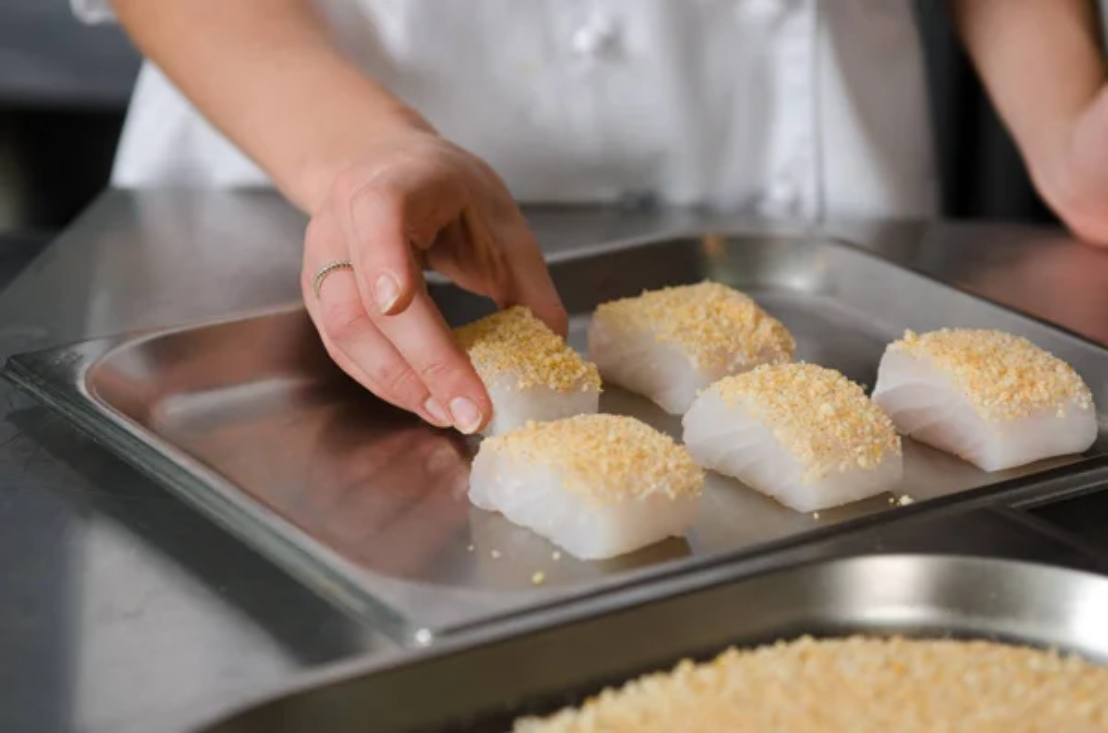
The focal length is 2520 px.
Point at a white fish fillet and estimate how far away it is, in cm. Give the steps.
Location: (590, 484)
Edge pixels: (471, 473), (698, 495)
Apparent size = sqrt((698 - 471)^2 + (495 - 473)^2) = 228 px
Actual size ≈ 7.0 cm
Distance from the camera = focal length * actual size / apparent size = 2520 * 7.0 / 228 = 77.4 cm
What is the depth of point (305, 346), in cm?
93.4
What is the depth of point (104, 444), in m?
0.84
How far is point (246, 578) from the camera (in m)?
0.75
